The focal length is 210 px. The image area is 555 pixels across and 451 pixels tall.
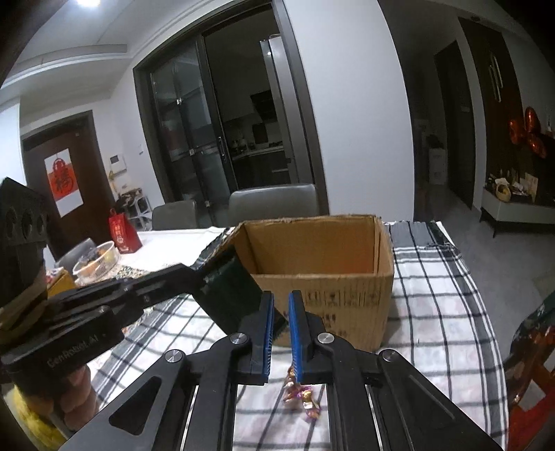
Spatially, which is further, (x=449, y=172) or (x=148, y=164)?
(x=449, y=172)

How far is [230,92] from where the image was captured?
306.9 cm

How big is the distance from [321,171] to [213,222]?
1157mm

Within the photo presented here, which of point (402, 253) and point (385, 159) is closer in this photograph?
point (402, 253)

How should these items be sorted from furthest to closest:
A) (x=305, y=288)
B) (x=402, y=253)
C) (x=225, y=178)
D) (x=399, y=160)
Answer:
(x=225, y=178), (x=399, y=160), (x=402, y=253), (x=305, y=288)

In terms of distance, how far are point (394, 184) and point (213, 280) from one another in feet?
4.42

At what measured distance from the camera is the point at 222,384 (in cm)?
5.6

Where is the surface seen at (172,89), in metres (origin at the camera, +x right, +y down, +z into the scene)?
(-0.962, -1.331, 1.374)

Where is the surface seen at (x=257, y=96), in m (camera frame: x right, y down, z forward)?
(-0.390, -2.397, 3.012)

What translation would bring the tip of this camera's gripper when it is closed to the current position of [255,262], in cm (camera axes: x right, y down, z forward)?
(-5.0, 0.9, 28.0)

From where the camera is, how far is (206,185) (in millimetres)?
1800

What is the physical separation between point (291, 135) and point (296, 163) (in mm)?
226

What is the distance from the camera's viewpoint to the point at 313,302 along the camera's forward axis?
0.743 ft

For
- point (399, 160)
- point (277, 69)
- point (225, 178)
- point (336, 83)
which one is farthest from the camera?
point (225, 178)

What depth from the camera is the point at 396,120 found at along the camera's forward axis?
0.97 meters

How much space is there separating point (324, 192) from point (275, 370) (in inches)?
49.37

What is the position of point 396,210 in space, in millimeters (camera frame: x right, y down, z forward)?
(768, -190, 1264)

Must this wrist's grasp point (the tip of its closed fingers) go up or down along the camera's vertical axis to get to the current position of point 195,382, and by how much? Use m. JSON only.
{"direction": "down", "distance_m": 0.017}

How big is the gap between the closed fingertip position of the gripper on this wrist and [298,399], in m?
0.20

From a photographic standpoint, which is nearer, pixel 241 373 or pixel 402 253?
pixel 241 373

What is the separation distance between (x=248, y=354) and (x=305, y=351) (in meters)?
0.02

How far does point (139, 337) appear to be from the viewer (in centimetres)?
35.6

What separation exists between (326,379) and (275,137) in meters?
3.90

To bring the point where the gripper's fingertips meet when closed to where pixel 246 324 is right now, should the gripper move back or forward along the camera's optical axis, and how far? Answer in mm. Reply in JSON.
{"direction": "back", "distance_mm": 38}

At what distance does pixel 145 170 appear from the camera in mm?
1789

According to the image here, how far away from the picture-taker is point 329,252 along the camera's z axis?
0.35 m

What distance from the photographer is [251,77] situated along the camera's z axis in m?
2.83
